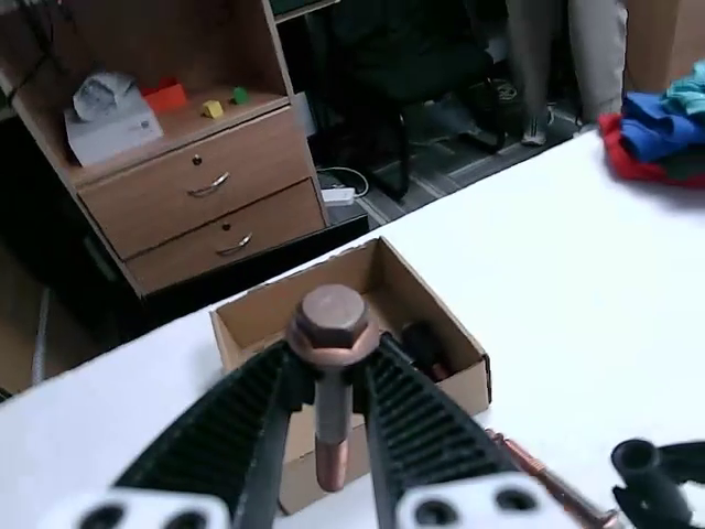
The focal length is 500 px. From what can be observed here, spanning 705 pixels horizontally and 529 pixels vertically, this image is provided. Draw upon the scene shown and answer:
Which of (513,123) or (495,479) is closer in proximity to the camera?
(495,479)

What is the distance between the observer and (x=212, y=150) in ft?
3.697

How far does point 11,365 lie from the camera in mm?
1060

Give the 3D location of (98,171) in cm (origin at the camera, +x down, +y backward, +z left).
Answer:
(-19.7, -105.9, 54.0)

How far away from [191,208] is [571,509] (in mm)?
1071

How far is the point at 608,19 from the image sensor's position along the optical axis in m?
1.508

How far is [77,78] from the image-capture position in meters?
1.203

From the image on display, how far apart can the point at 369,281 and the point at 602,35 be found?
1.520 metres

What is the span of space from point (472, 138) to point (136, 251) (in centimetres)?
142.5

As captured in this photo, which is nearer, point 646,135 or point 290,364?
point 290,364

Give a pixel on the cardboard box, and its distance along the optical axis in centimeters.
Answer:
(237, 332), 41.3 centimeters

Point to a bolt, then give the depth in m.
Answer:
(332,324), 0.117 m

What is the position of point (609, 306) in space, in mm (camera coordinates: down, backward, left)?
(32, -379, -195)

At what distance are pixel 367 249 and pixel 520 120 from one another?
6.245 feet

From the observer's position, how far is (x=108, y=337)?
1.595 m

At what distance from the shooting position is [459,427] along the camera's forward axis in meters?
0.095

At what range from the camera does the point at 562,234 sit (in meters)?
0.451

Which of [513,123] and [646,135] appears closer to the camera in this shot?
[646,135]

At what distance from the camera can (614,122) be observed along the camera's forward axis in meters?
0.549
